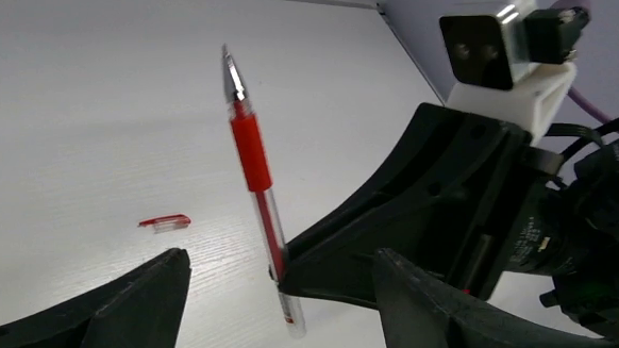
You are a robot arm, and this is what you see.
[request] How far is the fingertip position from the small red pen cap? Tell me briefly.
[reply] About 30.0 cm from the small red pen cap.
